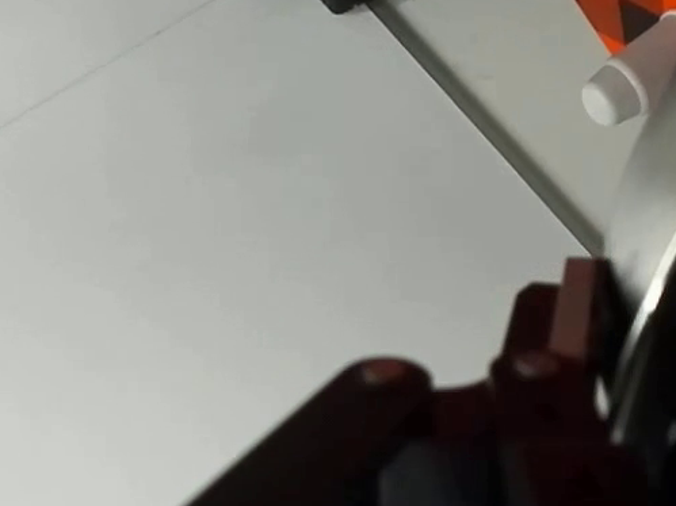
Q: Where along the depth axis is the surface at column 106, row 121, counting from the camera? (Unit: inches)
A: approximately 61.2 inches
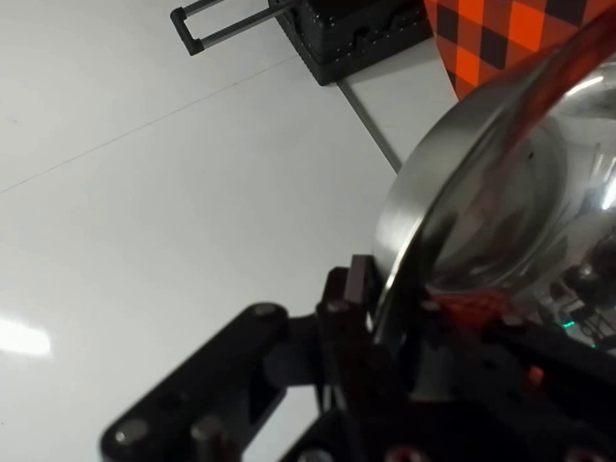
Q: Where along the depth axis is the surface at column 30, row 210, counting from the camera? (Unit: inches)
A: approximately 56.3 inches
